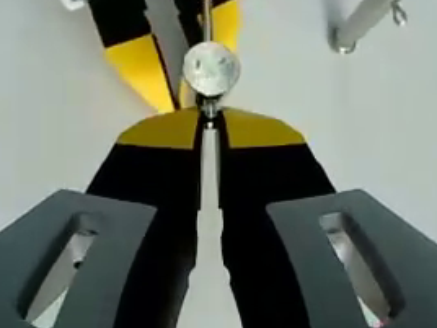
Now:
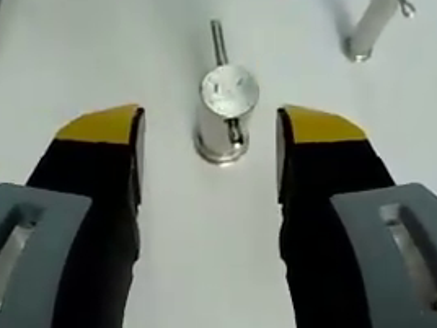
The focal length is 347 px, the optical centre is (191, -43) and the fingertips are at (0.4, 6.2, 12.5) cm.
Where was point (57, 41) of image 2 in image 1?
out of view
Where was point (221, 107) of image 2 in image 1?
[201, 84]
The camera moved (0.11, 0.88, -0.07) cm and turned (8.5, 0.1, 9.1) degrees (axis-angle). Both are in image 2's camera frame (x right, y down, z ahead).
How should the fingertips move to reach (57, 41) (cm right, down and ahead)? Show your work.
Same point in image 1: out of view, so can't triangulate
Estimated depth ≈ 19.3 cm
Right of the camera ≈ -8.0 cm
Down from the camera ≈ 5.0 cm
From the fingertips = (right, down, depth) - fingertips = (-8.0, 5.0, 19.3) - (0.4, 6.2, 12.5) = (-8.4, -1.2, 6.8) cm
Between the fingers? no
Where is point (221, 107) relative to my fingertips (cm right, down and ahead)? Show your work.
Same point in image 1: (201, 84)
Lens distortion: too large to triangulate
Estimated depth ≈ 10.1 cm
Right of the camera ≈ 0.9 cm
Down from the camera ≈ 4.7 cm
From the fingertips = (right, down, depth) - fingertips = (0.9, 4.7, 10.1) - (0.4, 6.2, 12.5) = (0.5, -1.5, -2.4) cm
Between the fingers? maybe
